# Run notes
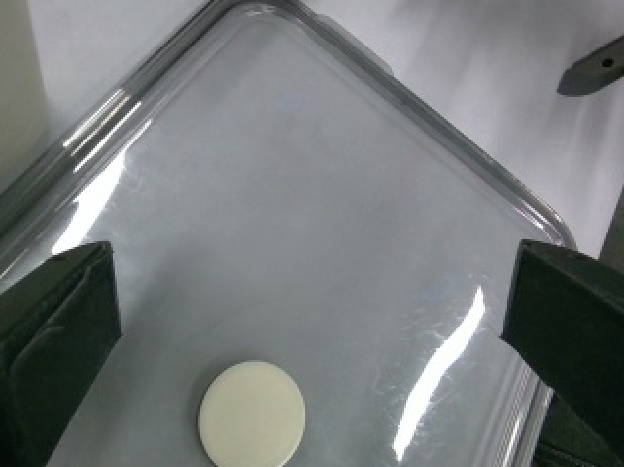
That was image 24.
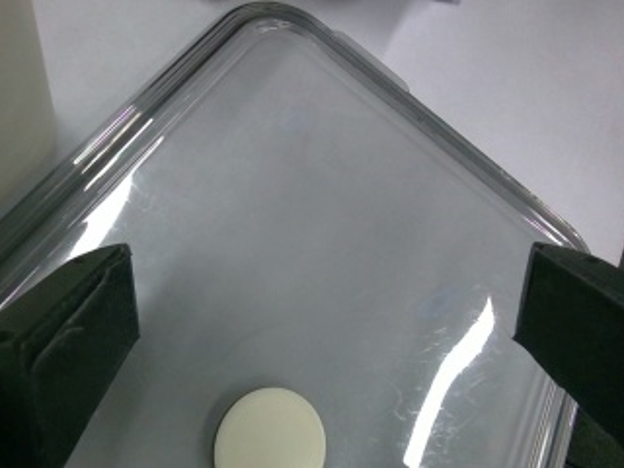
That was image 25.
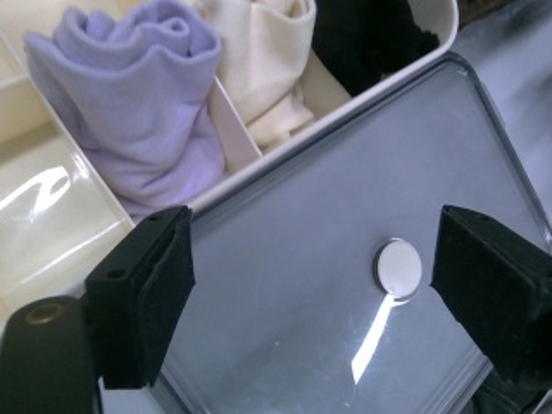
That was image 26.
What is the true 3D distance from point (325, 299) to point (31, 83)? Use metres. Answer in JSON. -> {"result_m": 0.172}
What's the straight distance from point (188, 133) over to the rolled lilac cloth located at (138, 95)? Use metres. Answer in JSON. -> {"result_m": 0.030}
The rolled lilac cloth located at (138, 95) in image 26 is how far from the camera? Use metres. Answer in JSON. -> {"result_m": 0.130}
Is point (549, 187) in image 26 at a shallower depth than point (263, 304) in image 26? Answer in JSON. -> {"result": false}
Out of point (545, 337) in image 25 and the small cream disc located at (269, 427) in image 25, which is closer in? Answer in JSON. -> {"result": "point (545, 337) in image 25"}
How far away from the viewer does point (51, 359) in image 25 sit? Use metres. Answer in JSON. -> {"result_m": 0.060}
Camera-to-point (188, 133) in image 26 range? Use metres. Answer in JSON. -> {"result_m": 0.156}
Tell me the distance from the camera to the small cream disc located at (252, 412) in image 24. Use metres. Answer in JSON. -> {"result_m": 0.136}
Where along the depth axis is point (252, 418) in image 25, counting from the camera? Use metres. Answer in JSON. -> {"result_m": 0.128}
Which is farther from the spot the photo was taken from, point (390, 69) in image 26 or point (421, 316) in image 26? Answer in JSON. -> {"result": "point (421, 316) in image 26"}
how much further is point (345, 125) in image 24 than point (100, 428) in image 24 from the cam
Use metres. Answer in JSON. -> {"result_m": 0.062}
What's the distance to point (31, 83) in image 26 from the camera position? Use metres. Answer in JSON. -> {"result_m": 0.126}
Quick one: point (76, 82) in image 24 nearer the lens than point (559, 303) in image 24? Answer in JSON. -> {"result": false}
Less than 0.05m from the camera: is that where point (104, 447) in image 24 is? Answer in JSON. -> {"result": false}
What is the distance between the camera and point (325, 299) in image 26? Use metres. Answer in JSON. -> {"result_m": 0.217}
